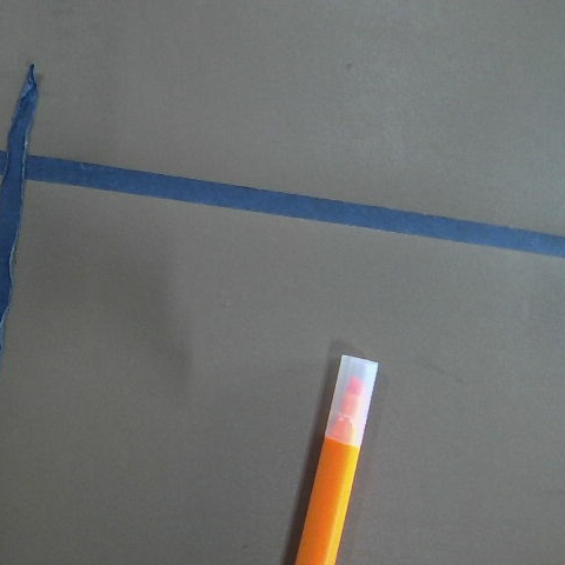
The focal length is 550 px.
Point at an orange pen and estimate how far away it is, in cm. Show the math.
Position in the image: (349, 412)
Edges: (319, 459), (356, 467)
Apparent size = √((356 - 319)² + (467 - 459)²) = 38 px
Physical size ≈ 1.5 cm
Distance = focal length × physical size / apparent size = 550 × 1.5 / 38 = 21.7 cm
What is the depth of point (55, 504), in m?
0.217
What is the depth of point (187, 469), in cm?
22.5
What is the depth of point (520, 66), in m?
0.254
